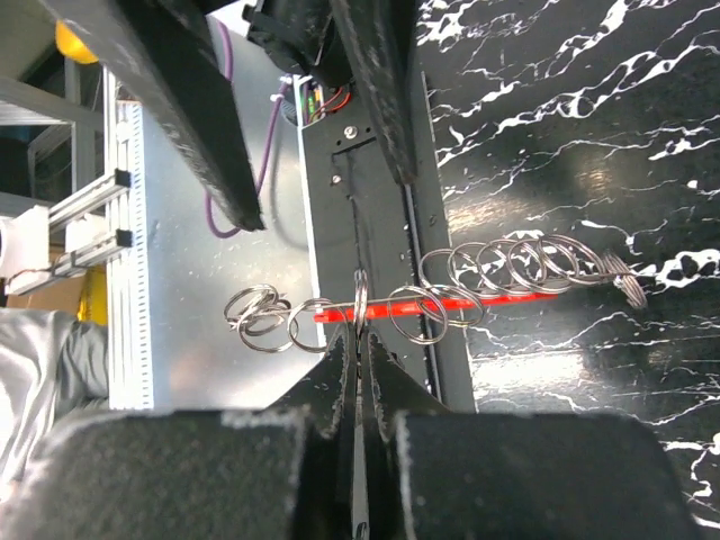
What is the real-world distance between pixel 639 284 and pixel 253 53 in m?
0.548

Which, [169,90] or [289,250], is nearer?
[169,90]

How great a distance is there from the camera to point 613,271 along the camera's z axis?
347 millimetres

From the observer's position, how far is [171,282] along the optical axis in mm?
666

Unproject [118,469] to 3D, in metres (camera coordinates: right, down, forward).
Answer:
(-0.018, 0.014, 0.032)

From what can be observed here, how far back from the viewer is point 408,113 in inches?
4.24

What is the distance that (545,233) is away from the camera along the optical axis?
0.382 meters

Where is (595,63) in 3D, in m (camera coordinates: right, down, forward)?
(0.196, -0.179, 0.370)

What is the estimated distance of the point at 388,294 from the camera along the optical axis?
459mm

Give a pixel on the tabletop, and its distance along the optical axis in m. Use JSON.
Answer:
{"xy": [563, 113], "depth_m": 0.381}

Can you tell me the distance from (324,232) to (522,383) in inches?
10.43

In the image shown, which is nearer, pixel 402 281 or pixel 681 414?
pixel 681 414

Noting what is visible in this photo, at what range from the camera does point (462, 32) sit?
0.438 metres

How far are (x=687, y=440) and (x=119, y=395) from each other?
0.757m

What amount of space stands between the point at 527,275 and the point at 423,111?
0.202m

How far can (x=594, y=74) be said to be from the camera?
14.55 inches

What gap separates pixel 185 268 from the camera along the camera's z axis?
2.132 feet

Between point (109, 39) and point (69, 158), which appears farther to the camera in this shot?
point (69, 158)
